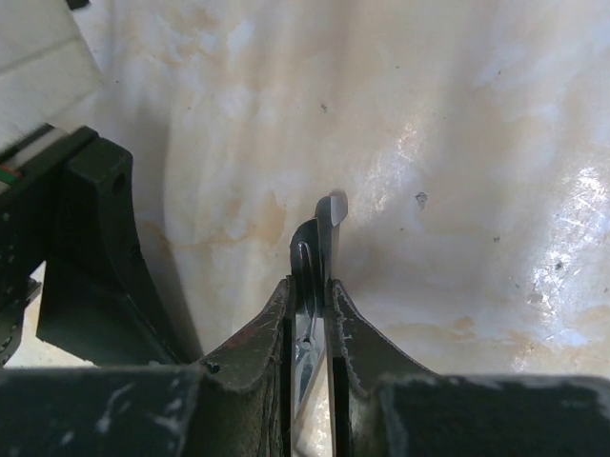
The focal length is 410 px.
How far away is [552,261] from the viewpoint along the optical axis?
11.9 cm

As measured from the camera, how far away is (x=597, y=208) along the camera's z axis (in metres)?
0.111

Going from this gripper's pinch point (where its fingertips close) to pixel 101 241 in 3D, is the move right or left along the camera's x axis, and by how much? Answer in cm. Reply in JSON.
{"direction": "left", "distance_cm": 6.9}

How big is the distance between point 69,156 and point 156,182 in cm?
5.0

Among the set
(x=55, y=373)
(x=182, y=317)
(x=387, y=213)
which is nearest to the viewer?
(x=55, y=373)

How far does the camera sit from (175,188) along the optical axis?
0.170 meters

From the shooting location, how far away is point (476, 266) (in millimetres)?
128

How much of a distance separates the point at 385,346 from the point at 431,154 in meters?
0.066

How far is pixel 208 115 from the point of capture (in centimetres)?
15.5

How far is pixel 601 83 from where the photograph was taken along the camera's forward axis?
4.09 inches

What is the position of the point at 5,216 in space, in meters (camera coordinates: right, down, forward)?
(-0.078, -0.003, 0.111)

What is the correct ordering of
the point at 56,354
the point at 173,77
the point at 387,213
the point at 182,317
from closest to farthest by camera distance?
the point at 387,213 < the point at 173,77 < the point at 182,317 < the point at 56,354

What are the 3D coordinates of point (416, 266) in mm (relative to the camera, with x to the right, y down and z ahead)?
(38, 13, 136)

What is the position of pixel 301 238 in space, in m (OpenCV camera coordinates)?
(-0.001, 0.004, 0.147)

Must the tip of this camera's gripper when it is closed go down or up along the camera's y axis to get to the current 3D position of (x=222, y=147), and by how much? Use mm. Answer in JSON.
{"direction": "up", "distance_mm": 52}

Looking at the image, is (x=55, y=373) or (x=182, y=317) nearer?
(x=55, y=373)

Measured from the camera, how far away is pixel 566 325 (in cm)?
12.1

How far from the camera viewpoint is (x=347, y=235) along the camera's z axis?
0.144 meters

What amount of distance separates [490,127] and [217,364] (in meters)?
0.098

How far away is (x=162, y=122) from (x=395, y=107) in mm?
92

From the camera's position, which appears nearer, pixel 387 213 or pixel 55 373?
pixel 55 373

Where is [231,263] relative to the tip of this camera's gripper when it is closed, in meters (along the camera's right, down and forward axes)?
(-0.033, -0.008, 0.019)

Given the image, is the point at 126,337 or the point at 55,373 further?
the point at 126,337

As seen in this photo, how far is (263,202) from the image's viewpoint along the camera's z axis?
0.508ft

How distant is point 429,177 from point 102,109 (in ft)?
0.448

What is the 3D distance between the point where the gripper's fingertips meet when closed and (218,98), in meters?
0.077

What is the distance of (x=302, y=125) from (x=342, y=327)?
0.244 feet
